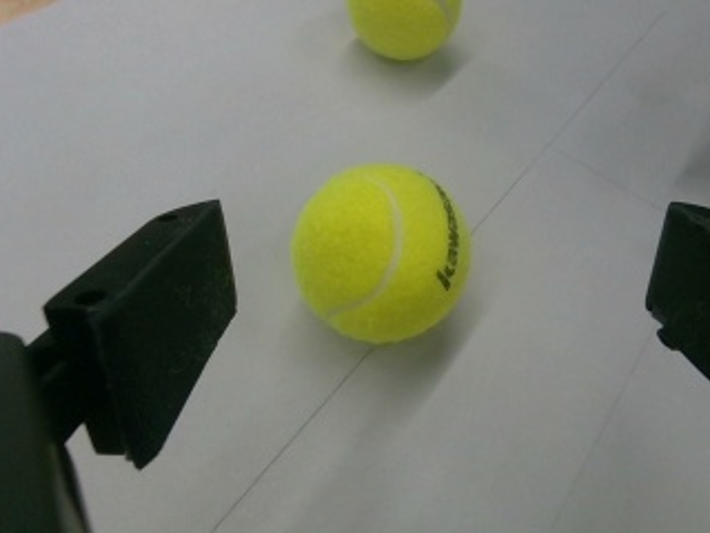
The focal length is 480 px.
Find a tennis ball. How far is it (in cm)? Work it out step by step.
Location: (380, 247)
Endpoints: (319, 190), (443, 315)
Size in the image = sqrt((443 - 319)^2 + (315 - 190)^2) = 176 px
Actual size: about 6.1 cm
Distance = focal length * actual size / size in the image = 480 * 6.1 / 176 = 16.6 cm
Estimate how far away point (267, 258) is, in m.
0.216
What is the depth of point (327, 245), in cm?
15.6
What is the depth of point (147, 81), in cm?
27.0
